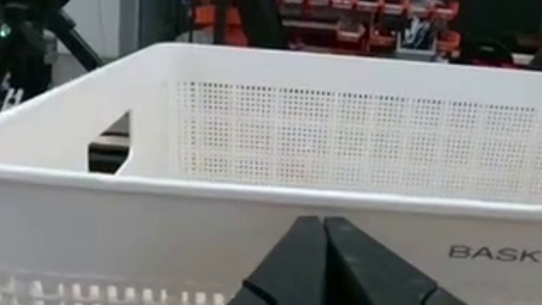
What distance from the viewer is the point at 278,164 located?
1.310ft

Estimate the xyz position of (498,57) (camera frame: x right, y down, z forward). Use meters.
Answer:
(1.404, -0.590, 3.397)

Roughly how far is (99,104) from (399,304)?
193 mm

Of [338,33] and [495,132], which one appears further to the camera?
[338,33]

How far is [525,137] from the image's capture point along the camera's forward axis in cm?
39.5

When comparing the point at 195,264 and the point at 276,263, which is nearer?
the point at 276,263

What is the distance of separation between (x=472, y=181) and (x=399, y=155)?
0.057 metres

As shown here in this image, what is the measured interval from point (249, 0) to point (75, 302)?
0.561m

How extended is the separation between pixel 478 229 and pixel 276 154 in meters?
0.282

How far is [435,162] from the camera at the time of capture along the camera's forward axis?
399mm

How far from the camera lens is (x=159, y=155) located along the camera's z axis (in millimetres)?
345

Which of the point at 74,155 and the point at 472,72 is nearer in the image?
the point at 74,155

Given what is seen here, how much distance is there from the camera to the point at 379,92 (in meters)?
0.390

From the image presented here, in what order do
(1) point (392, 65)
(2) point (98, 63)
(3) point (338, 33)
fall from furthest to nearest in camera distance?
(3) point (338, 33), (2) point (98, 63), (1) point (392, 65)

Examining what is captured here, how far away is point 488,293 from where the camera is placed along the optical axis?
0.124 meters

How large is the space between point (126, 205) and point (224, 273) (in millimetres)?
26

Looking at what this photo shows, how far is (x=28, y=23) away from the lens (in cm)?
40.7

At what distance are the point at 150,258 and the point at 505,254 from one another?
7.8 cm

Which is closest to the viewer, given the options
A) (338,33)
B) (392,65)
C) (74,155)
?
(74,155)

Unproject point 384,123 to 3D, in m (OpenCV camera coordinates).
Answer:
(0.081, -0.021, 0.394)

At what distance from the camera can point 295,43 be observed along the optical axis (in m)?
2.308

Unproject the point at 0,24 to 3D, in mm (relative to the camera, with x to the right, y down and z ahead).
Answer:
(-194, -92, 390)

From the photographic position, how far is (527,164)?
1.307 feet
